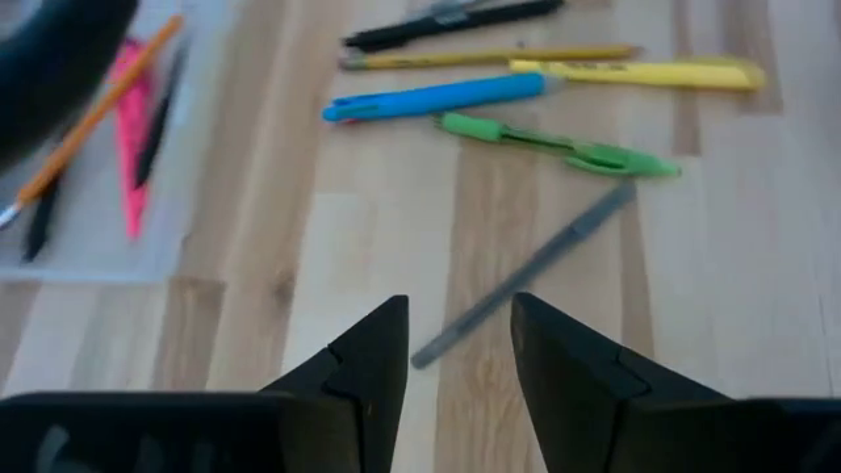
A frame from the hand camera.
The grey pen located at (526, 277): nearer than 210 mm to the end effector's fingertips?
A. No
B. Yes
B
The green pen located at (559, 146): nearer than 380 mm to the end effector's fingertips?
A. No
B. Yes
B
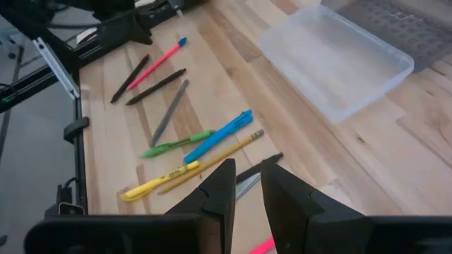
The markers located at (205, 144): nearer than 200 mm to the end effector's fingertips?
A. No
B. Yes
A
